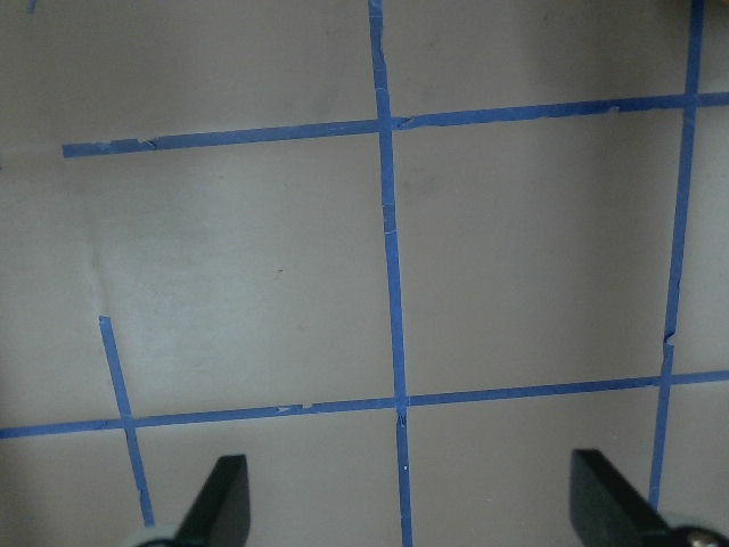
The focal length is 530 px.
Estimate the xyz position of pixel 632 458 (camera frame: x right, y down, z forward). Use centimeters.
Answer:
(25.0, 17.4, 49.7)

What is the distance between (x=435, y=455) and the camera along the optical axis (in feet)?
1.61

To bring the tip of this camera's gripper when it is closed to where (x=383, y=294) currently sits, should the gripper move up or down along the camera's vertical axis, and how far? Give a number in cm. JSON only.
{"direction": "up", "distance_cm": 4.0}

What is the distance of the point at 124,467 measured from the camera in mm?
488

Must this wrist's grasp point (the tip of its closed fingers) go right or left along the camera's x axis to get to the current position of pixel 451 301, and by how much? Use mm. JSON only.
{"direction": "right", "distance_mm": 60}

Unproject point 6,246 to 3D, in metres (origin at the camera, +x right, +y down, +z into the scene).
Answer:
(-0.292, -0.022, 0.427)

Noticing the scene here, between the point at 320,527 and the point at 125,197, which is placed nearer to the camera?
the point at 125,197

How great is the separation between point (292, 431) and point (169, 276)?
0.17m

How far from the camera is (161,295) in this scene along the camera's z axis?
1.446 ft

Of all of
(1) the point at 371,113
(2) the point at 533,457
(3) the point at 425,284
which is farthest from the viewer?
(2) the point at 533,457

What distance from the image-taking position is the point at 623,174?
1.378ft

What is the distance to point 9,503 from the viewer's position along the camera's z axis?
49.6cm

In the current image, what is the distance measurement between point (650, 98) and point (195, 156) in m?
0.35

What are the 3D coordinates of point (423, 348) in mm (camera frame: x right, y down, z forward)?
(49, 65, 459)

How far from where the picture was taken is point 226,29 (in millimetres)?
384

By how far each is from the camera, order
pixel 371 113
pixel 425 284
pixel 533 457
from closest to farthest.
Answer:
pixel 371 113 → pixel 425 284 → pixel 533 457

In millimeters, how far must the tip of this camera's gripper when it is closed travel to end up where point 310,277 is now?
290

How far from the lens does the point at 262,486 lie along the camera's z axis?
49.6cm

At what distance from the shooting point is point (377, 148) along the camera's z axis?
1.346 ft

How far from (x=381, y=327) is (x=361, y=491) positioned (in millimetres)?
167

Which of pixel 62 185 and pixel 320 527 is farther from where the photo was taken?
pixel 320 527

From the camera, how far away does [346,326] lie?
17.80 inches

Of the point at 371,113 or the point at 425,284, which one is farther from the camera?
the point at 425,284

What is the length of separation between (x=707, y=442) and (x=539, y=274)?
0.791 ft

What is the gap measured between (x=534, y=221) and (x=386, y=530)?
0.33 m

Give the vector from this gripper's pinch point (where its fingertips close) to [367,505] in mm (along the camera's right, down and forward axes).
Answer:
(-11, 163, 345)

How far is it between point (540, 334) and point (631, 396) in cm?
10.8
